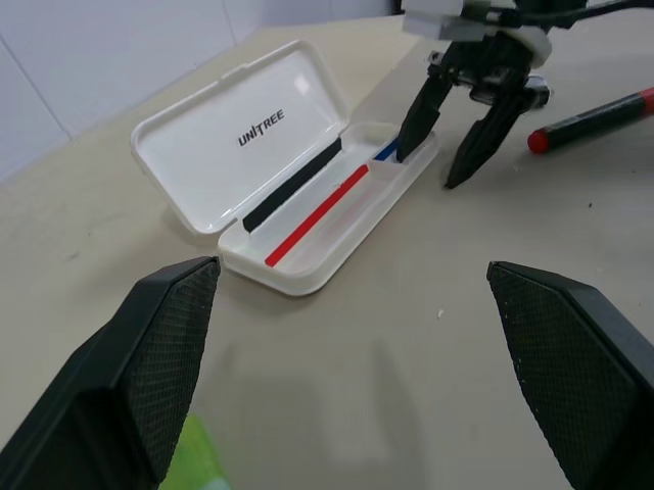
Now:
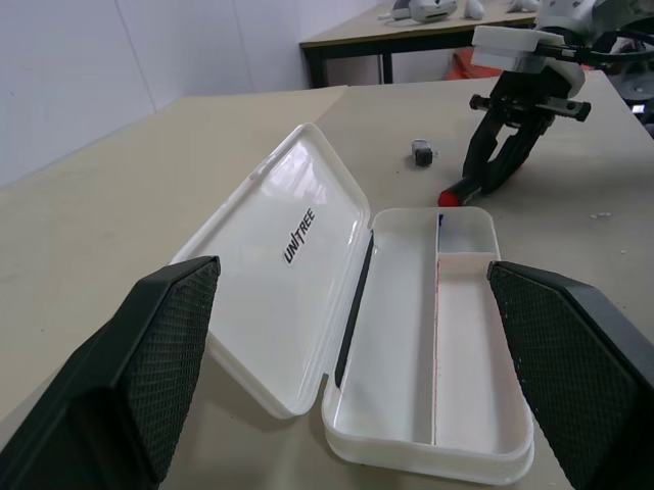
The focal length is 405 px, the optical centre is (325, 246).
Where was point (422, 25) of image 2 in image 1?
out of view
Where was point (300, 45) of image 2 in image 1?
out of view
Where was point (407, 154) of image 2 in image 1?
hidden
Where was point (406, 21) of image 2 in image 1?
out of view
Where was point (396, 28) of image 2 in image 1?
out of view
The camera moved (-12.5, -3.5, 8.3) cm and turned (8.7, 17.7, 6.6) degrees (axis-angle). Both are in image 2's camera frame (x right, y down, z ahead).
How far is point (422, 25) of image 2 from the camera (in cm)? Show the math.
Match in image 1: out of view, so can't triangulate
Estimated depth ≈ 110.7 cm
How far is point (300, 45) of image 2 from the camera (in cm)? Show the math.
Match in image 1: out of view, so can't triangulate
Estimated depth ≈ 120.5 cm
